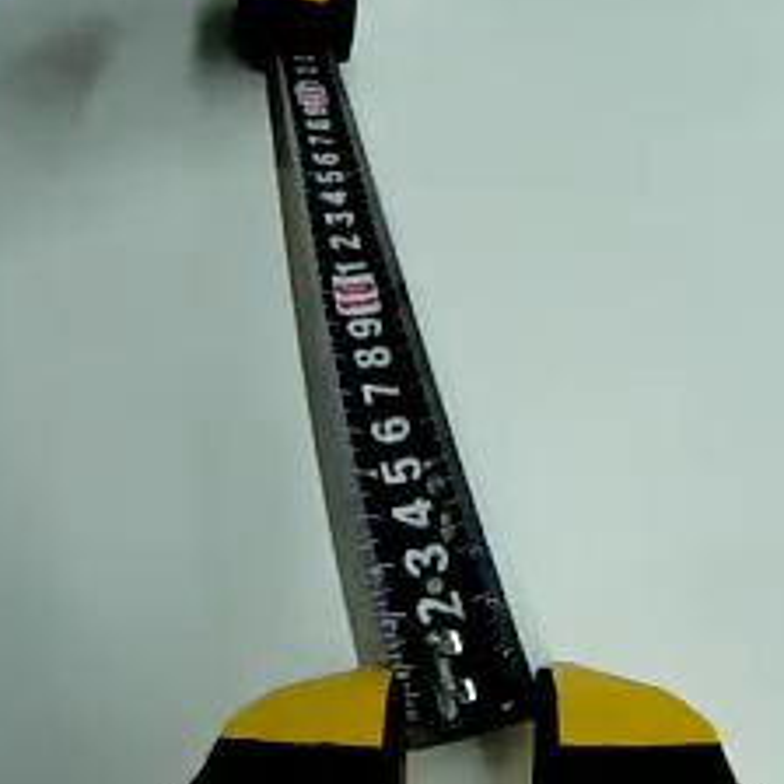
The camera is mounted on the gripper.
the tape measure at (x=428, y=600) - width (centimeters) ... 3
